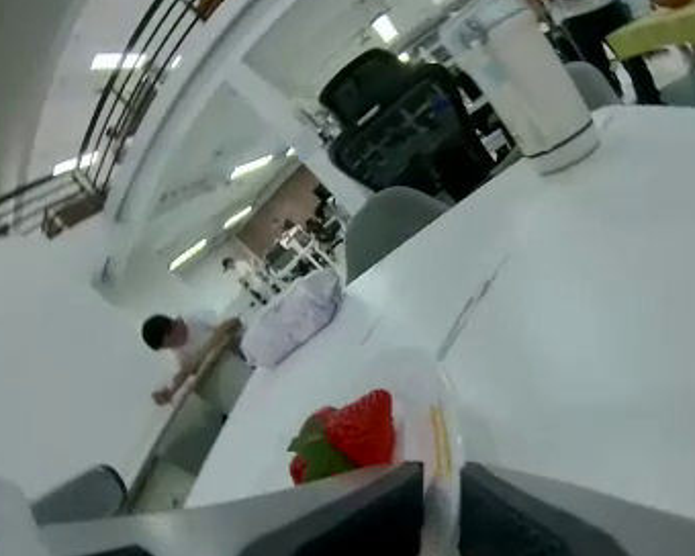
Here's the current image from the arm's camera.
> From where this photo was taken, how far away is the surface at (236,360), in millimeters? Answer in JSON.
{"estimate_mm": 1685}
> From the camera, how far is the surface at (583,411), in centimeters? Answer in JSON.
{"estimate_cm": 9.2}
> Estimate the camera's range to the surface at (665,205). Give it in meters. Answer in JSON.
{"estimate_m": 0.125}
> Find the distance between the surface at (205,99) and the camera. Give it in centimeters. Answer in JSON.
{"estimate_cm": 285.5}
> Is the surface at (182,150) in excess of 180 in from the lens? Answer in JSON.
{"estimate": false}
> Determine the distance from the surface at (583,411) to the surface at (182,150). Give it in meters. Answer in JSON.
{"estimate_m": 4.071}
